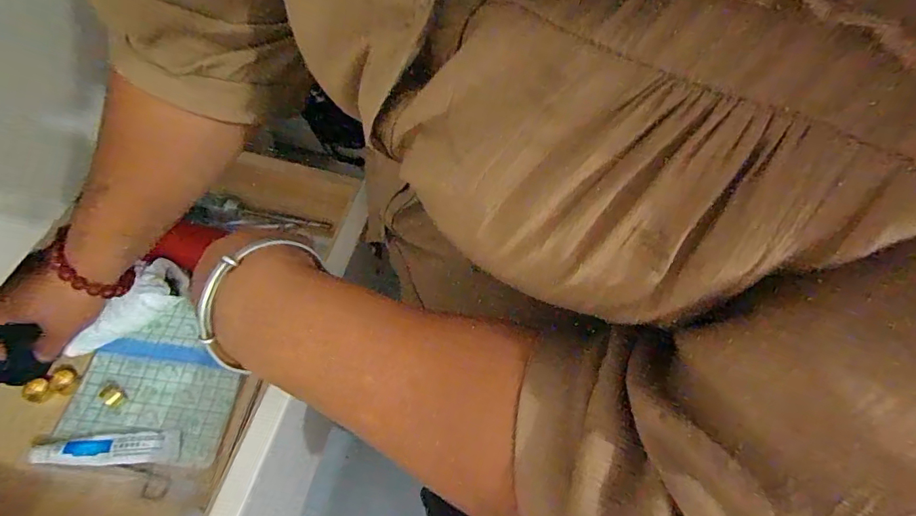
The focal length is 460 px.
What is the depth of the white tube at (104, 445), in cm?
36.8
